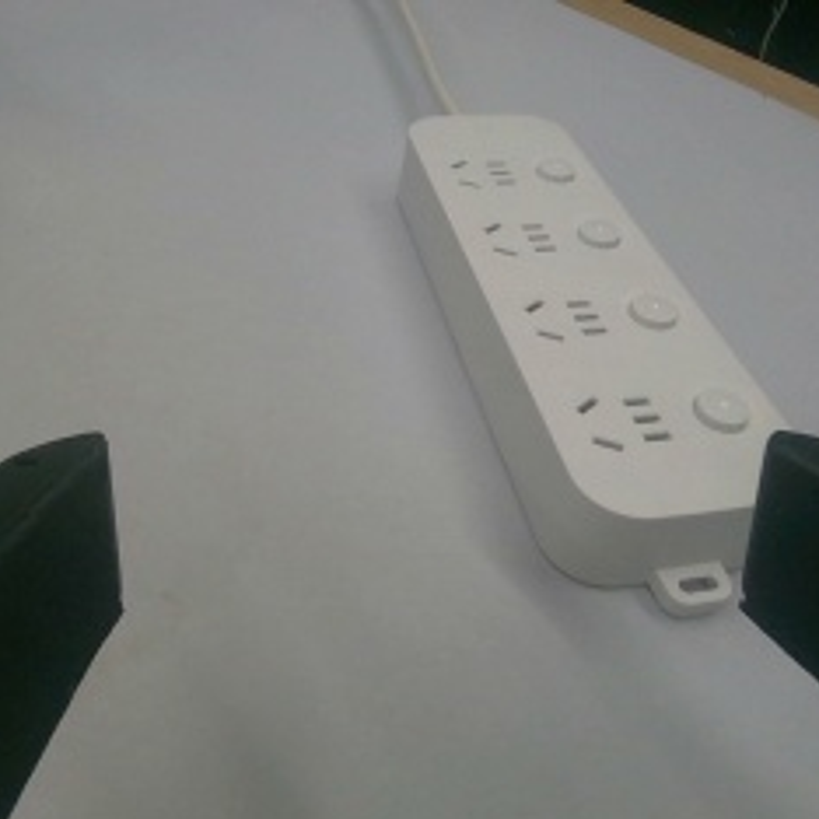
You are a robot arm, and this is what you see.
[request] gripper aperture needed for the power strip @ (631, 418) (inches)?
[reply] 2.8 in
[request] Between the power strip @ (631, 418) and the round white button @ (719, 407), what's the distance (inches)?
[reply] 1.0 in
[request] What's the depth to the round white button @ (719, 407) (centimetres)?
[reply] 20.2 cm
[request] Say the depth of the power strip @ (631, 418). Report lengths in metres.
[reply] 0.199 m
